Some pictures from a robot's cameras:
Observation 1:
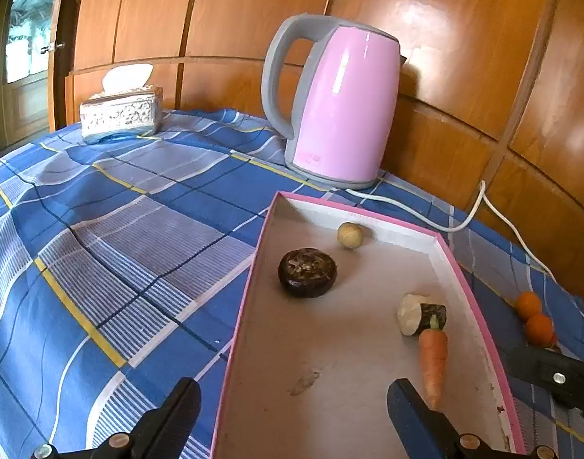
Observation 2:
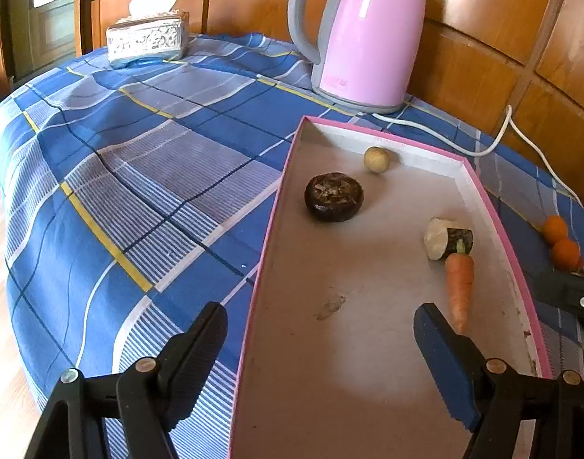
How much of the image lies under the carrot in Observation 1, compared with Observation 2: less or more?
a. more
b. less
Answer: b
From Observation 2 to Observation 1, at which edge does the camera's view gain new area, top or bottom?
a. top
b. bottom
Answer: a
